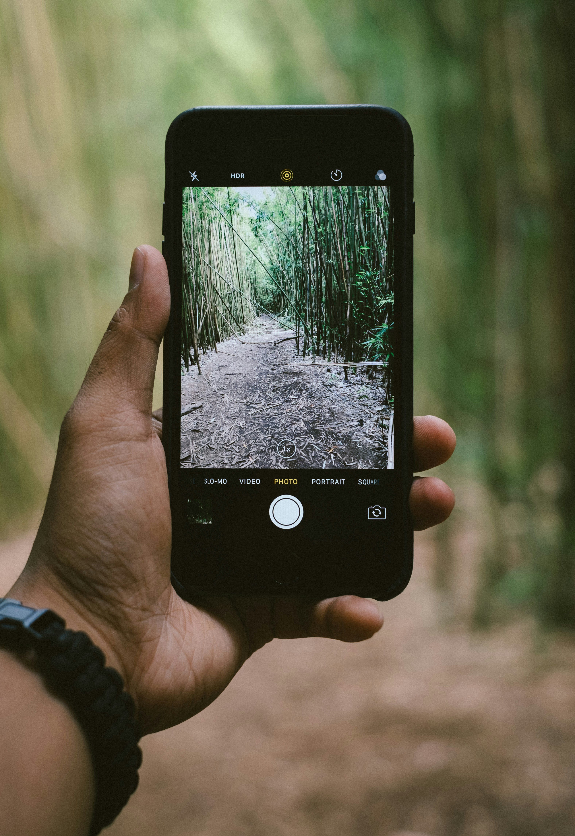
What's the distance from my viewpoint to the smartphone seen at x=290, y=349? approx. 22.4 centimetres
How long is the black phone case seen at x=402, y=335 from one end to the other? approx. 15.9 centimetres
Determine the physical width of the smartphone seen at x=290, y=349. approx. 8.0 centimetres
Does the black phone case seen at x=402, y=335 measure wider than 15 centimetres across? Return a boolean. false
How big is the smartphone seen at x=290, y=349 along its longest side? approx. 16.0 centimetres
Give me the depth of the black phone case seen at x=402, y=335. approx. 22.1 centimetres
